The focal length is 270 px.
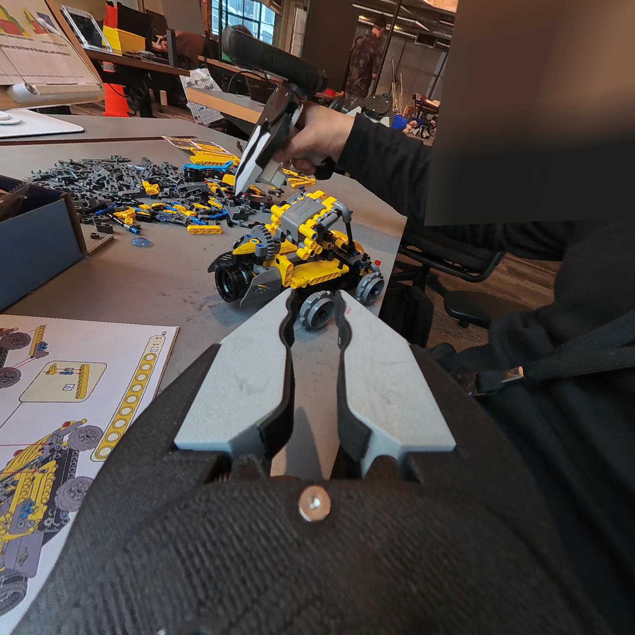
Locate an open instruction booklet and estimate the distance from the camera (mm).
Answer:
(68,395), 153 mm

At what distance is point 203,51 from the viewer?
334.5 cm

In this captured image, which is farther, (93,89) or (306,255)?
(93,89)

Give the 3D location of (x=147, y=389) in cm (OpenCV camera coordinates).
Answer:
(-10.7, 4.5, 16.7)

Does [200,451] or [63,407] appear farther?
[63,407]

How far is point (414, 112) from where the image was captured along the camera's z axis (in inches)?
156.83

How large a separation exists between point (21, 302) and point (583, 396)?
393 mm

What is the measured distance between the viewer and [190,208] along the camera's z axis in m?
0.366

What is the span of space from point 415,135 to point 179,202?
10.374 ft

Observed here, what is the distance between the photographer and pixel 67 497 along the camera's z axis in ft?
0.383

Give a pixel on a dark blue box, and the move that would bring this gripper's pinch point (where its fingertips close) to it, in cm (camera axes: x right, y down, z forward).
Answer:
(34, 247), offset (-20.7, -3.6, 4.3)

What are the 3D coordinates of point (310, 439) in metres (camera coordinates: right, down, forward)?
(-0.005, 0.078, 0.170)

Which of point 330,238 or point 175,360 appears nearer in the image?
point 175,360

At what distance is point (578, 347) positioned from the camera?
0.184 m

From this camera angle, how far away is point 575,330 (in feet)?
0.673

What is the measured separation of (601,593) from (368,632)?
0.188 metres

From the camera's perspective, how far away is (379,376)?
0.268 ft

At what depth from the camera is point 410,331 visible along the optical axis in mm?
864

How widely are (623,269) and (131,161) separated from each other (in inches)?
25.46
